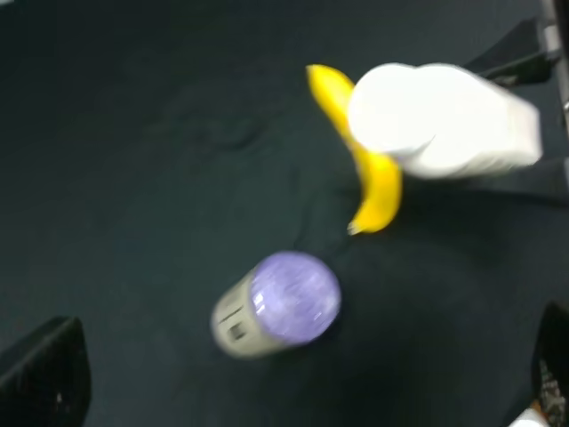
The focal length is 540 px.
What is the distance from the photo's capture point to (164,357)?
377 mm

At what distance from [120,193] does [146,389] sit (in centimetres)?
14.3

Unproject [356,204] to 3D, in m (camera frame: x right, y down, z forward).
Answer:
(0.060, -0.011, 0.479)

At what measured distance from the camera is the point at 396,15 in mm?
585

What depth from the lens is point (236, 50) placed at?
0.494 meters

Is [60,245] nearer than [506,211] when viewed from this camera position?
Yes

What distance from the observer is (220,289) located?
407mm

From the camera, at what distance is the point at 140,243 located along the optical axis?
15.65 inches

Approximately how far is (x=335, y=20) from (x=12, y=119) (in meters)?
0.319

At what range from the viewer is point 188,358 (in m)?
0.383

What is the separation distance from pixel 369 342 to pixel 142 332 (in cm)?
17.4

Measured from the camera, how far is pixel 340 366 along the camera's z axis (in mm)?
413

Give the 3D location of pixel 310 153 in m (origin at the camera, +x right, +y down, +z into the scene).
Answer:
(0.019, -0.057, 0.482)

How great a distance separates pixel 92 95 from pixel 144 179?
3.21 inches

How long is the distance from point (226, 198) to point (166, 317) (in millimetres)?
106

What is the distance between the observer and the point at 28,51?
1.406ft

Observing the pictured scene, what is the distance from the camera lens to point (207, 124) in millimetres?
457

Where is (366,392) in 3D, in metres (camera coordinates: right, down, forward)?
(0.059, 0.134, 0.413)

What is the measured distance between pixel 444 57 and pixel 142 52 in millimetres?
319
